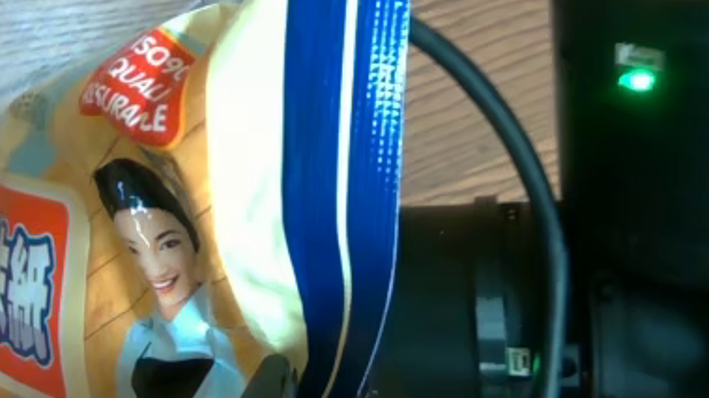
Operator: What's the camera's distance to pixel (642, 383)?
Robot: Estimated at 14.2 centimetres.
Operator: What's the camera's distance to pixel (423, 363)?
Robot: Estimated at 15.1 centimetres.
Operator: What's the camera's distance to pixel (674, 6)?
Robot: Estimated at 9.4 centimetres.
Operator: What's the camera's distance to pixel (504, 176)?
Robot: Estimated at 44.5 centimetres.
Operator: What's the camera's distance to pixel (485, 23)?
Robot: Estimated at 42.5 centimetres.
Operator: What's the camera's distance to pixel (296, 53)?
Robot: Estimated at 8.9 centimetres.
